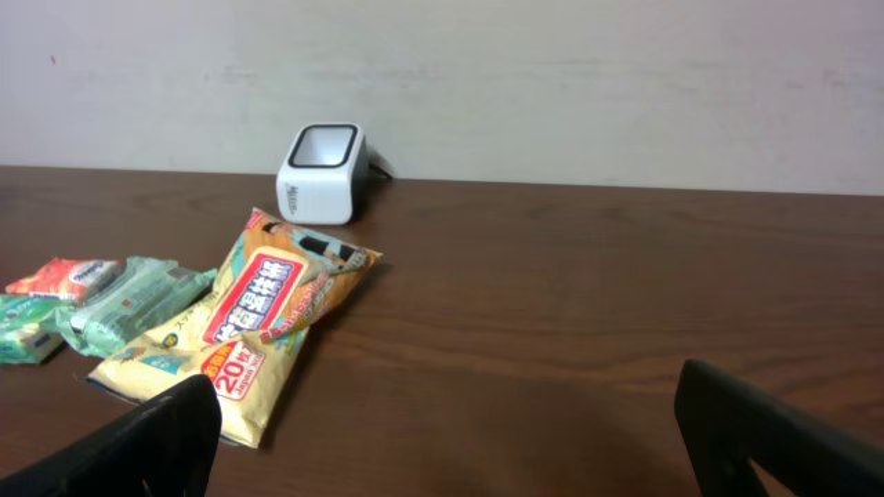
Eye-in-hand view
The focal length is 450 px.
Input: Would swinging the camera right bring the teal pack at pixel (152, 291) closer to the middle of the image?
(A) yes
(B) no
Output: B
Input: Which image direction, left or right, takes a centred tool away from the teal pack?
(A) right
(B) left
Output: A
